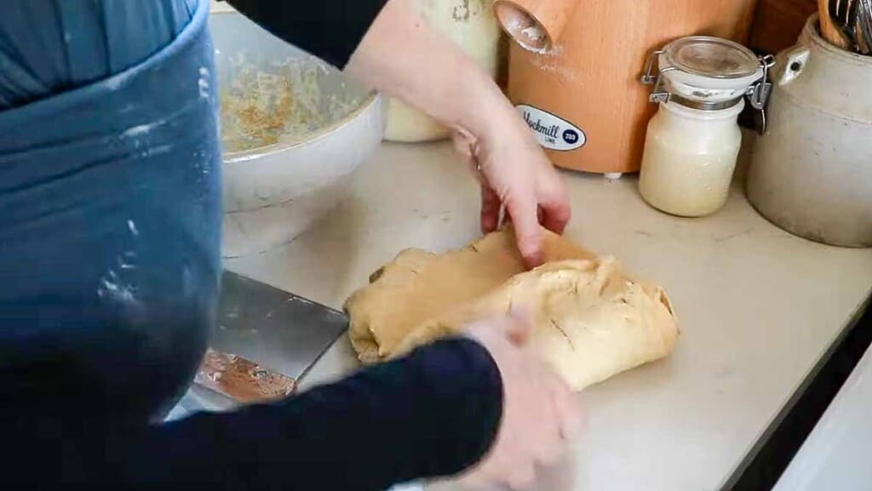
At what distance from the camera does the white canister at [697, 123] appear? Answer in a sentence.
Looking through the camera, the white canister at [697, 123] is about 1.60 m away.
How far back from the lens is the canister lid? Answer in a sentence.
The camera sees the canister lid at a depth of 1.61 m.
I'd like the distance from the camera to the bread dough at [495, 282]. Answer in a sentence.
From the lens, the bread dough at [495, 282] is about 1.50 m away.
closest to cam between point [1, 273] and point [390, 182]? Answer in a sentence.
Of point [1, 273] and point [390, 182], the one in front from the camera's view is point [1, 273].
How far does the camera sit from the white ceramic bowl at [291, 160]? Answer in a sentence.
The estimated depth of the white ceramic bowl at [291, 160] from the camera is 1.47 m.
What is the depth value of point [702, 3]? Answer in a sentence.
The z-distance from the camera to point [702, 3] is 1.62 m.
